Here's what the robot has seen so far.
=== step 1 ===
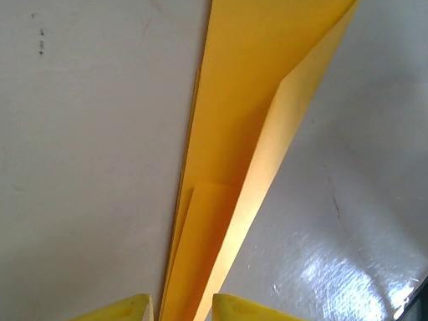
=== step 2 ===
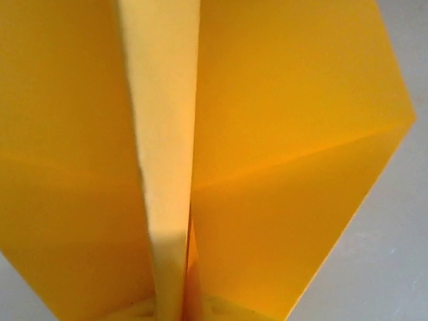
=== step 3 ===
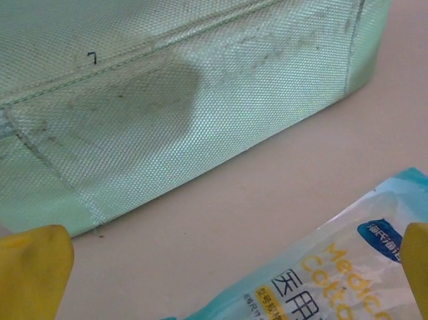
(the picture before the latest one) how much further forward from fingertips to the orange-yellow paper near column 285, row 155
1.2 centimetres more.
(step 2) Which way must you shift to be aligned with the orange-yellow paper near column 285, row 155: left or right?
Pretty sure it's right.
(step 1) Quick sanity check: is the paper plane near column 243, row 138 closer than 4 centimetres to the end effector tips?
no
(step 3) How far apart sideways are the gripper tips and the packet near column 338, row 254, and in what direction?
4.4 centimetres to the right.
